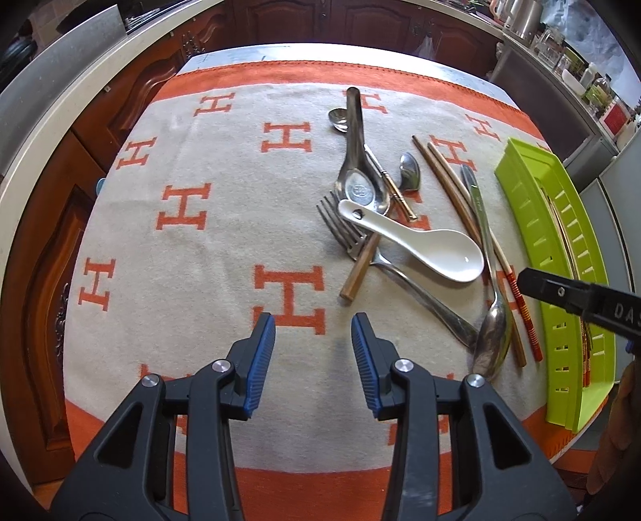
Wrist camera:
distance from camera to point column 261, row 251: 167 mm
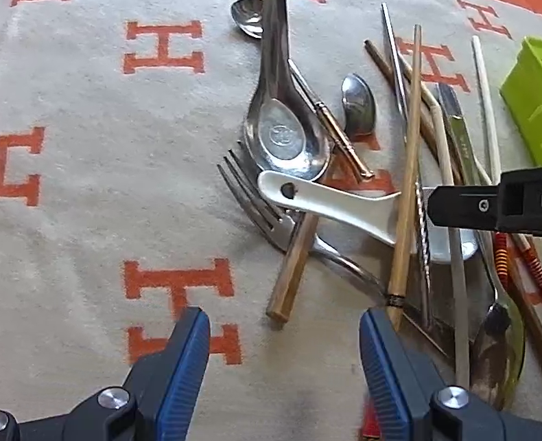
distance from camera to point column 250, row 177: 195 mm
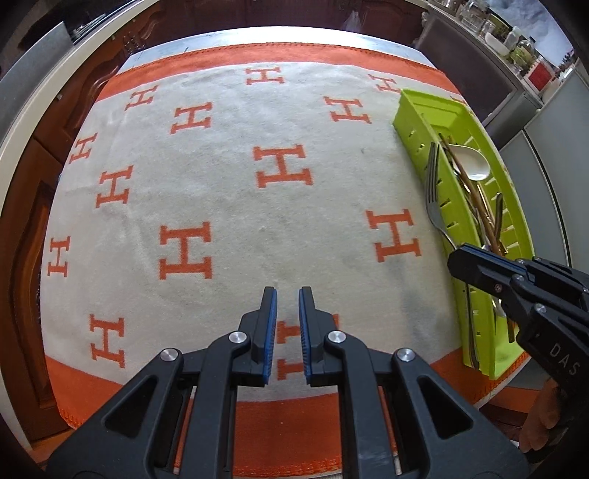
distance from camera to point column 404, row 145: 212 mm
